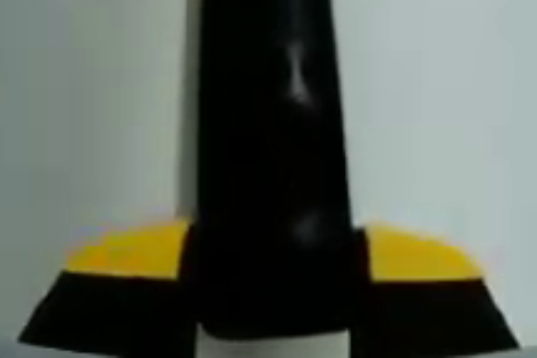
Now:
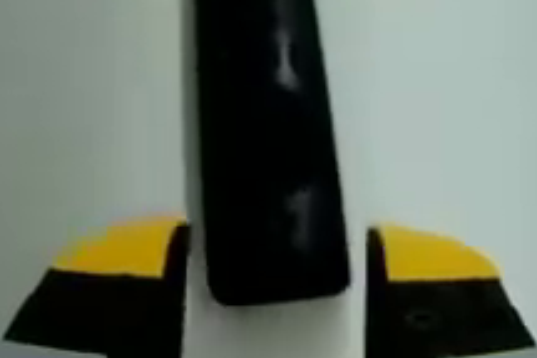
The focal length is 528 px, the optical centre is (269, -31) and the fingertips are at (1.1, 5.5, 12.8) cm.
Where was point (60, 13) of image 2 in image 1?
[63, 16]
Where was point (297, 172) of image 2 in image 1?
[306, 178]
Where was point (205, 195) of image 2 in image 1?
[203, 199]
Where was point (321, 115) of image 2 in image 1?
[333, 122]
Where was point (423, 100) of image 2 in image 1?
[439, 113]
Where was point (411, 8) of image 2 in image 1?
[432, 18]
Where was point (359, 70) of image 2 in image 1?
[372, 79]
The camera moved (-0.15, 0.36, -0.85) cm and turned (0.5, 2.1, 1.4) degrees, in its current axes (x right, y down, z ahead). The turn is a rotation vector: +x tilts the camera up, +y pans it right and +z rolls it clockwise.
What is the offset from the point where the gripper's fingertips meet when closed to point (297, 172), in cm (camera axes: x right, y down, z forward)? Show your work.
In image 1: (306, 178)
Lens distortion: too large to triangulate
Depth ≈ 13.5 cm
Right of the camera ≈ 0.8 cm
Down from the camera ≈ 5.5 cm
From the fingertips = (right, down, depth) - fingertips = (0.8, 5.5, 13.5) - (1.1, 5.5, 12.8) = (-0.3, 0.0, 0.7) cm
Between the fingers? maybe
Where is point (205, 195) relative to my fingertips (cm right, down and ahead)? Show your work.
In image 1: (203, 199)
Lens distortion: too large to triangulate
Depth ≈ 13.7 cm
Right of the camera ≈ -1.8 cm
Down from the camera ≈ 6.3 cm
From the fingertips = (right, down, depth) - fingertips = (-1.8, 6.3, 13.7) - (1.1, 5.5, 12.8) = (-2.9, 0.8, 0.9) cm
Between the fingers? maybe
